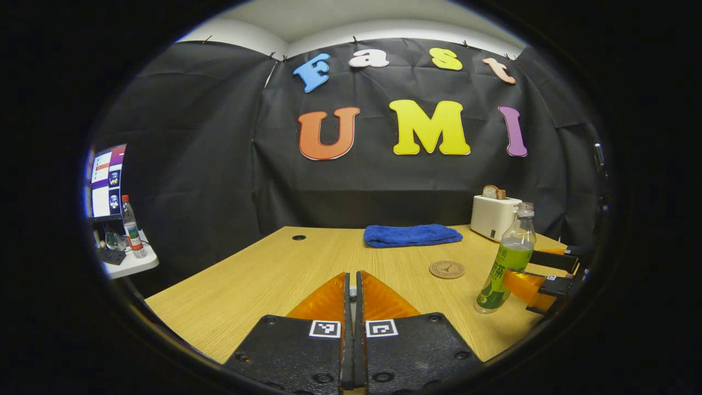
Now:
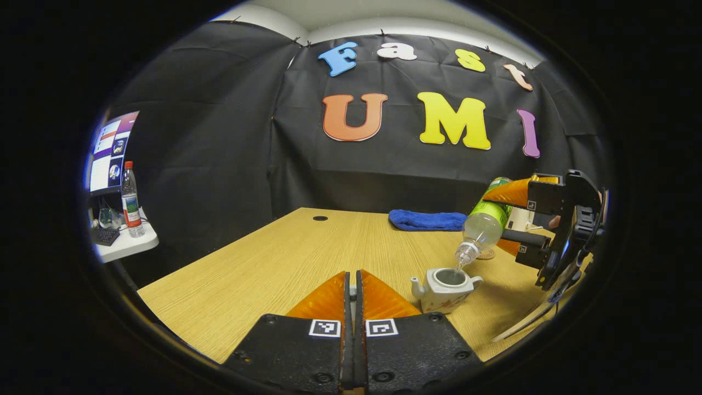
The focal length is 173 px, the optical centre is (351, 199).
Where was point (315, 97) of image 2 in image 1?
[291, 116]
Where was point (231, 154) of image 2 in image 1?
[217, 179]
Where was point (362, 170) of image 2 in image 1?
[338, 187]
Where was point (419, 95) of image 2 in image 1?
[391, 105]
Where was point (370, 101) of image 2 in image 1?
[343, 116]
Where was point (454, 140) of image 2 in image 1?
[430, 149]
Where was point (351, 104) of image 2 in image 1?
[325, 121]
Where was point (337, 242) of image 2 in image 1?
[306, 263]
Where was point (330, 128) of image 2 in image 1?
[306, 147]
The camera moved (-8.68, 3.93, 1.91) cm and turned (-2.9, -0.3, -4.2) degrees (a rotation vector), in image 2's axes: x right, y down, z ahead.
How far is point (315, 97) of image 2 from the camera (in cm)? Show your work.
Same point in image 1: (291, 116)
Lens distortion: too large to triangulate
Estimated depth: about 71.5 cm
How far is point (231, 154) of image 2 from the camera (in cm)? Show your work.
Same point in image 1: (217, 179)
Lens distortion: too large to triangulate
Estimated depth: about 57.7 cm
